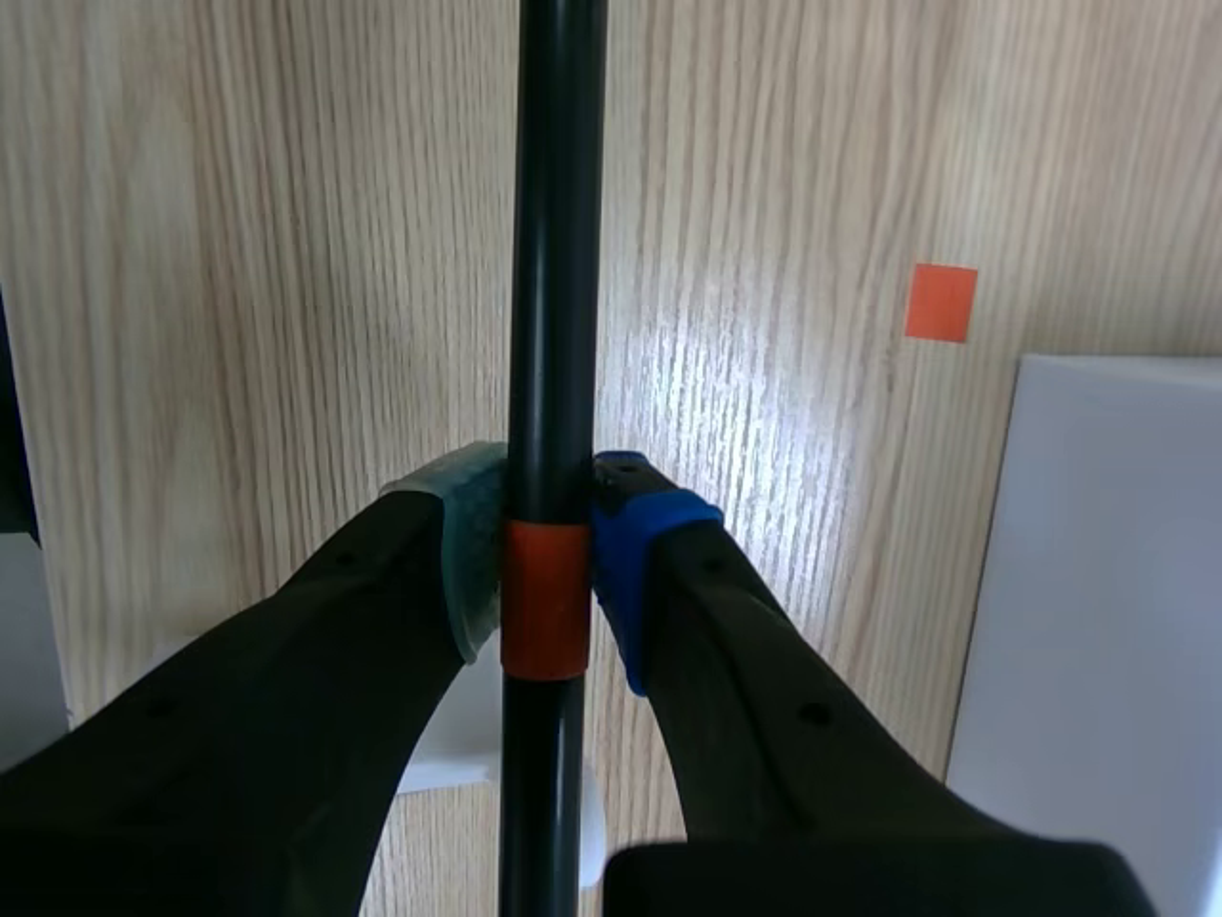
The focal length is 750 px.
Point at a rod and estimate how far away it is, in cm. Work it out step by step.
Pixel: (562, 39)
Edges: (508, 457), (590, 459)
Span in pixels = √((590 - 508)² + (459 - 457)²) = 82 px
True span ≈ 1.1 cm
Depth = focal length × true span / span in pixels = 750 × 1.1 / 82 = 10.1 cm
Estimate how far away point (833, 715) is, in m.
0.066
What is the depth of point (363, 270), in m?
0.153
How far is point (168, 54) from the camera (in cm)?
13.4
